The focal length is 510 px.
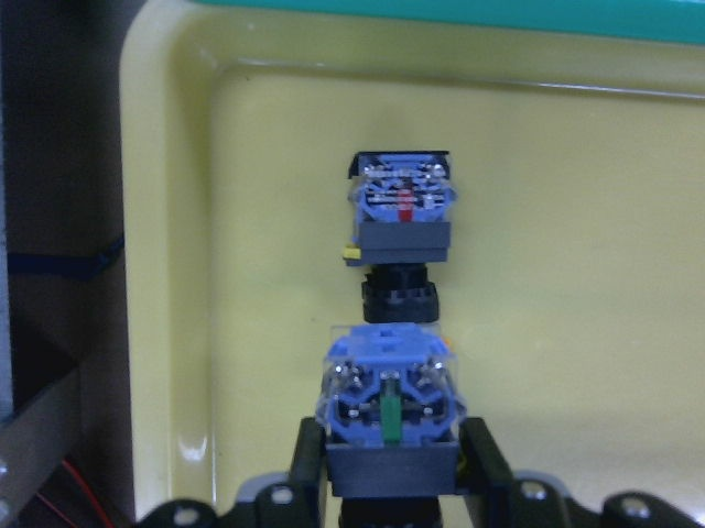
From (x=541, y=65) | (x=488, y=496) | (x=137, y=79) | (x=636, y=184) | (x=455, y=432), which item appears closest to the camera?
(x=488, y=496)

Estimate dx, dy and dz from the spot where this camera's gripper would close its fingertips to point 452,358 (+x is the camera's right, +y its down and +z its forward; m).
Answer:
(0.028, -0.019, 0.055)

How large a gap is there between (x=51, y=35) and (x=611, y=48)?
203 mm

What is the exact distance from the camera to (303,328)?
0.212 metres

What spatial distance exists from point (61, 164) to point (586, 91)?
207 millimetres

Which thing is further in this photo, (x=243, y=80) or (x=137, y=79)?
(x=243, y=80)

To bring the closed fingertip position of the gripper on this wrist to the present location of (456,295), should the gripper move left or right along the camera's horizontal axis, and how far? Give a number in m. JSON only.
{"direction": "right", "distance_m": 0.030}

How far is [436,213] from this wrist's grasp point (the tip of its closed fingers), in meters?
0.081

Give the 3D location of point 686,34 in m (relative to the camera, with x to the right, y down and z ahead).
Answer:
(0.112, -0.078, 0.173)

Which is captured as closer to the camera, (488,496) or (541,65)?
(488,496)

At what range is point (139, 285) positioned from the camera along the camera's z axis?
177 mm

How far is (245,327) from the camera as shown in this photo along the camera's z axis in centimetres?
21.0

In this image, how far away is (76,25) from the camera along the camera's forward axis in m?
0.186

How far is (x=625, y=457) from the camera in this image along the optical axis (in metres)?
0.236

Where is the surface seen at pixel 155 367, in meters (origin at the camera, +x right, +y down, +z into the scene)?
(-0.073, 0.039, 0.183)

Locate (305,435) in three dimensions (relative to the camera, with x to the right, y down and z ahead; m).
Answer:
(-0.015, 0.050, 0.144)

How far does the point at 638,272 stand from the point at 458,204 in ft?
0.281

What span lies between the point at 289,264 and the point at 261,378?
51mm

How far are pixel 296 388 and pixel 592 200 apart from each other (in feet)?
0.482

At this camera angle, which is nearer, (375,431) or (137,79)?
(375,431)

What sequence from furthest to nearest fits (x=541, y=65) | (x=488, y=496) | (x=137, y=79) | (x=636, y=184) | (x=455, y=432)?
(x=636, y=184) → (x=541, y=65) → (x=137, y=79) → (x=455, y=432) → (x=488, y=496)

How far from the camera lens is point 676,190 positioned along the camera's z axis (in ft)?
0.702

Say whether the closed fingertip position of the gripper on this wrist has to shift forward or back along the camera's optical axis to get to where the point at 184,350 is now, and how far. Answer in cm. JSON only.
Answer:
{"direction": "forward", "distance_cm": 3.1}

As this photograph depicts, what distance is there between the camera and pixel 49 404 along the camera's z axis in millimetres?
185

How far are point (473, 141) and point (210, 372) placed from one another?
142 mm

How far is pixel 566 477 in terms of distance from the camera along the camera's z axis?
235 millimetres

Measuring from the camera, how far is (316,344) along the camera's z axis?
214 mm
